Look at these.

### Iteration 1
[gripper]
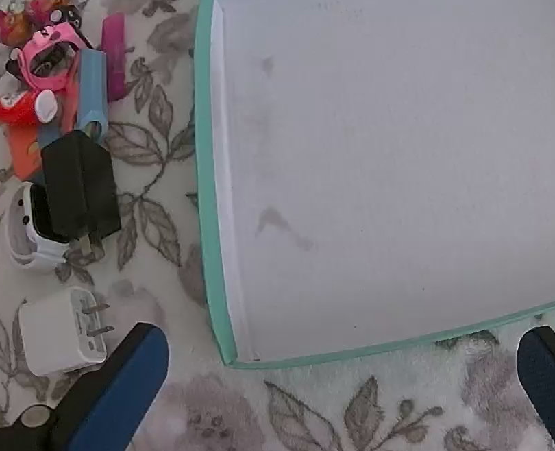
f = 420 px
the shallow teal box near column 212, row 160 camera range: 20.2 centimetres.
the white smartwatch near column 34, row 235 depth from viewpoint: 21.0 centimetres.
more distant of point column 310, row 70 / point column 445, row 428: Point column 310, row 70.
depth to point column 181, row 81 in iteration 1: 25.2 centimetres.

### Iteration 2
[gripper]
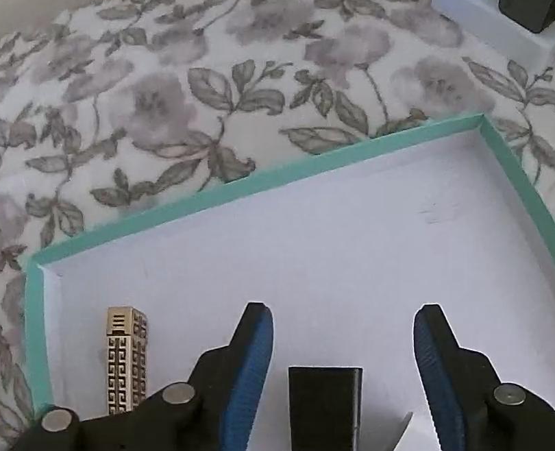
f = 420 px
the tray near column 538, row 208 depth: 19.5 centimetres.
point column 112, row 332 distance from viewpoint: 20.5 centimetres.
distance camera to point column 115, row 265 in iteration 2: 24.4 centimetres.

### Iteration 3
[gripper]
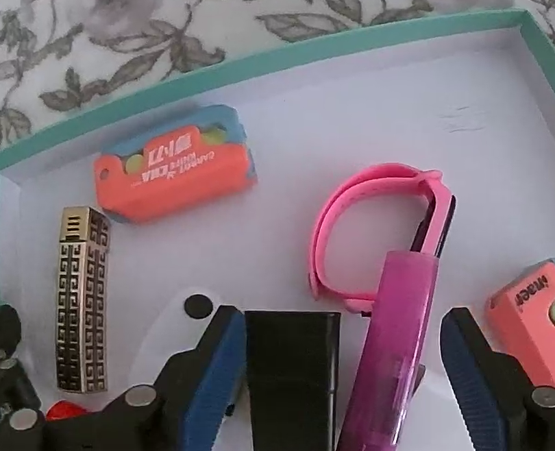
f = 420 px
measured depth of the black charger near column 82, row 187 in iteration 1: 20.1 centimetres.
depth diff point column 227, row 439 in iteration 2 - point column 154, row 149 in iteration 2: -20.7 centimetres.
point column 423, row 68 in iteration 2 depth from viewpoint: 28.0 centimetres.
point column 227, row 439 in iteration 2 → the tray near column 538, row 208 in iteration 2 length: 19.8 centimetres.
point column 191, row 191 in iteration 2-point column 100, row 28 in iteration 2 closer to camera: Point column 191, row 191 in iteration 2.
